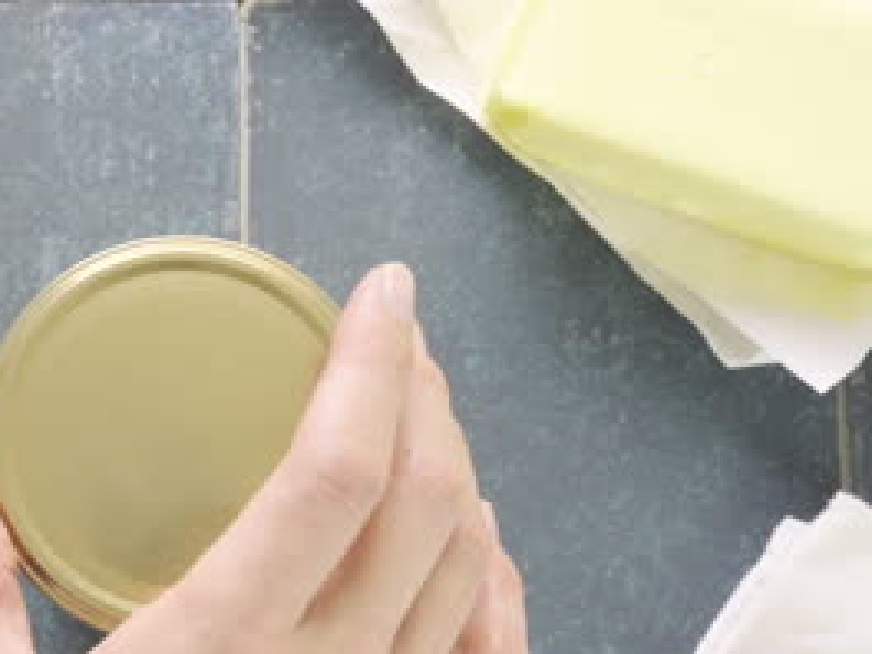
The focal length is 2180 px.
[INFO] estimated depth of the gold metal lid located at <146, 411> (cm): 44.5
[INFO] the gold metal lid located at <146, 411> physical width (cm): 8.1
